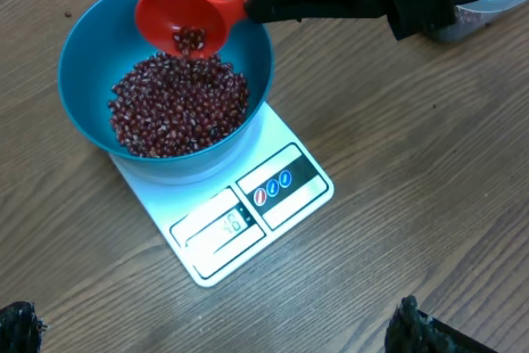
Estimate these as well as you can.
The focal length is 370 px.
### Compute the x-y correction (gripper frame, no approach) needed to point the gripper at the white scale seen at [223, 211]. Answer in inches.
right 0.2, then down 3.4

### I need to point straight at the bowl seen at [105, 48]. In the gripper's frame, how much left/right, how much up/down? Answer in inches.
left 4.0, then up 1.7

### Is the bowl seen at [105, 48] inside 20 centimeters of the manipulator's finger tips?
No.

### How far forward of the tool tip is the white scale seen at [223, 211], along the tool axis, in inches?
8.6

